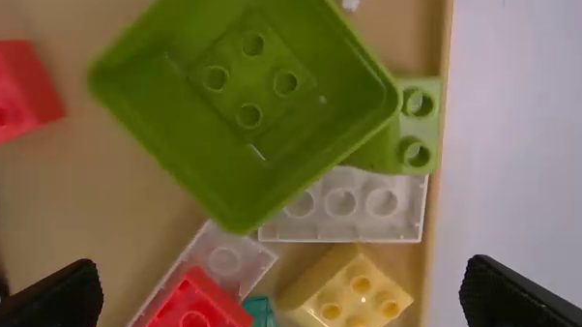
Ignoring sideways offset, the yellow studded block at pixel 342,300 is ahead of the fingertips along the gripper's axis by 1.3 inches.
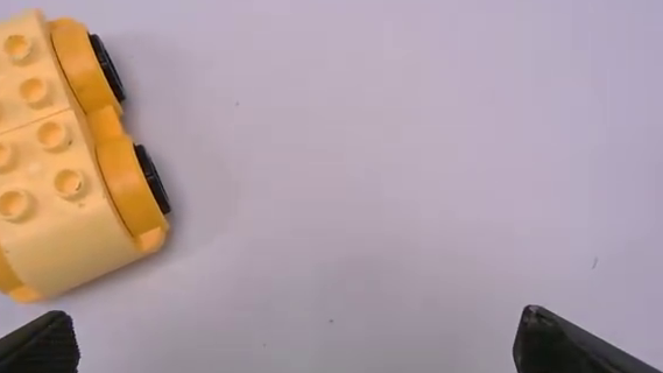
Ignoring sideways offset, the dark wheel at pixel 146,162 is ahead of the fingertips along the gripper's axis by 2.6 inches.
